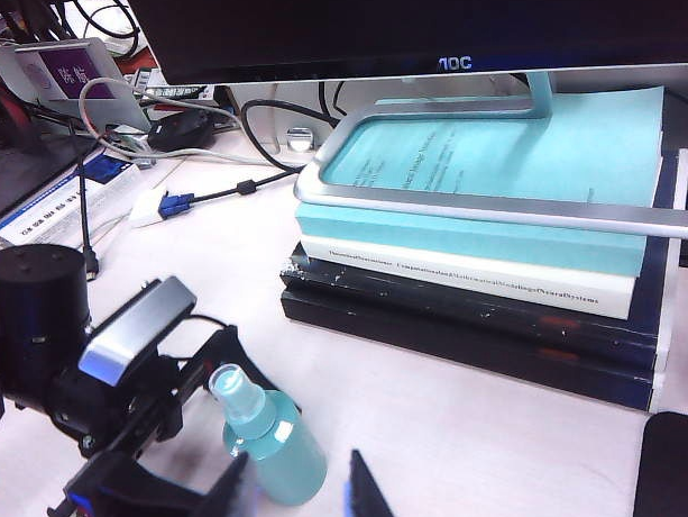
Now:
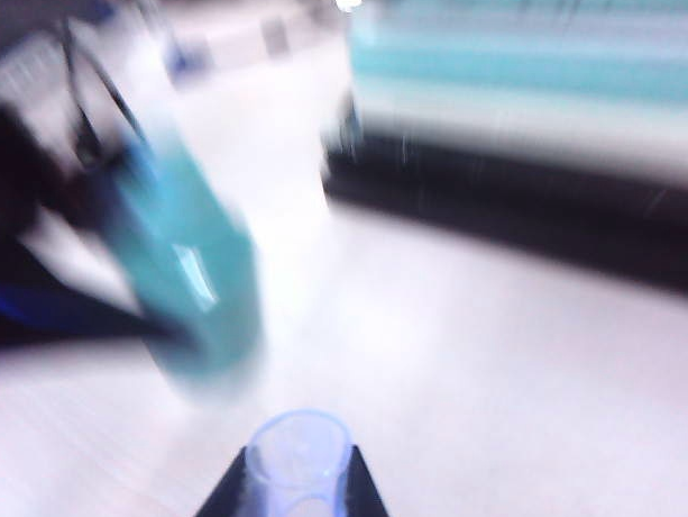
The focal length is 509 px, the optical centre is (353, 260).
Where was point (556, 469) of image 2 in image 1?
[442, 499]
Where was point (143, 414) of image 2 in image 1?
hidden
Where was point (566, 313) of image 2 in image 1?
[453, 395]
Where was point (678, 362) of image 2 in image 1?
[520, 424]
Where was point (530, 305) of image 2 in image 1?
[430, 390]
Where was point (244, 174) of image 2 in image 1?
[231, 300]
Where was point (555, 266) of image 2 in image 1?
[447, 363]
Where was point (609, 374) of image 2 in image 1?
[478, 435]
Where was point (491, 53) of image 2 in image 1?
[392, 229]
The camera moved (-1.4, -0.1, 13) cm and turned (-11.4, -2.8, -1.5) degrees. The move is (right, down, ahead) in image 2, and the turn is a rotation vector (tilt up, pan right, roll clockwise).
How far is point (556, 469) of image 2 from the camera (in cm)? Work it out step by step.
Match in image 1: (442, 499)
Lens distortion: small
Without the rotation = (442, 499) rotated by (11.4, 2.8, 1.5) degrees = (456, 388)
Disparity in x = 456 − 556 = -100 px
Pixels from centre = 456 − 353 = 103 px
Depth = (focal length × move right − pixels from centre × move ahead) ÷ disparity = (509 × (-1.4) − 103 × 13) ÷ (-100) = (-712.6 − 1339) ÷ (-100) = -2051.6 ÷ (-100) = 20.5 cm
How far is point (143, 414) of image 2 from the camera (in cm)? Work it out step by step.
Match in image 1: hidden, so can't triangulate
Depth by eye ≈ 27.7 cm
